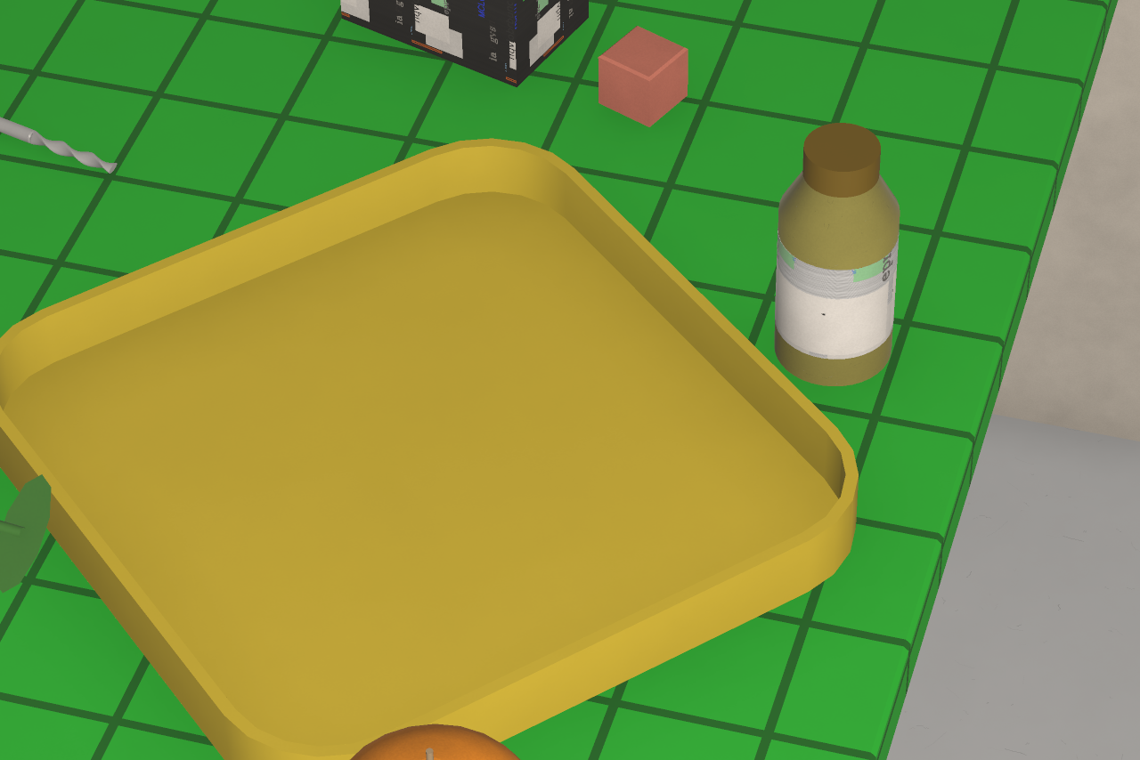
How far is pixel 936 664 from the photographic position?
2.25 meters

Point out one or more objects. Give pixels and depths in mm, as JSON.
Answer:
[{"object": "bottle", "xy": [836, 261], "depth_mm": 1471}]

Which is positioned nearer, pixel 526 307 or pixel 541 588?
pixel 541 588

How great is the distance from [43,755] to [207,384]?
200 millimetres

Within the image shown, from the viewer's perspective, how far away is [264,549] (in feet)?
4.76

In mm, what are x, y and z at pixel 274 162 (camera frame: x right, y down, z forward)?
(-127, -94, 1625)

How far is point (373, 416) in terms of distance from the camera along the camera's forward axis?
1.50 meters

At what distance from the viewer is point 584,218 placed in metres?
1.57

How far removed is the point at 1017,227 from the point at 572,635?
0.30m

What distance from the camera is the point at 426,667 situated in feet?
4.61

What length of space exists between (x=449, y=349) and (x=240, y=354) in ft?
0.28

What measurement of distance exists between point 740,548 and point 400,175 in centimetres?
24.2

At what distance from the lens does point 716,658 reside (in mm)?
1409

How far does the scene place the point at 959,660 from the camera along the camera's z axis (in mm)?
2257

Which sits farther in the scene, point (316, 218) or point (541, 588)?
point (316, 218)

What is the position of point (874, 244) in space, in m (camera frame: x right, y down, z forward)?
(0.119, -0.053, 1.470)

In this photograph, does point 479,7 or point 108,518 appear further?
point 479,7

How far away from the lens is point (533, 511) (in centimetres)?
146.3
